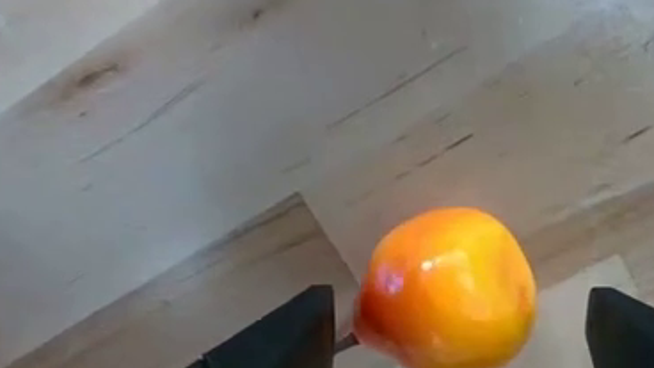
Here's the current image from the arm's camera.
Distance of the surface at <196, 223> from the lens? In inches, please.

4.9 in

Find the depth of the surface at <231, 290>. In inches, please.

5.0 in

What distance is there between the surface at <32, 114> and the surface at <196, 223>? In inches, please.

1.5 in

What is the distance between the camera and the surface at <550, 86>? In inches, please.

4.2 in

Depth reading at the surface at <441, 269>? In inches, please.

3.9 in

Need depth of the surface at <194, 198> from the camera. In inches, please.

4.9 in

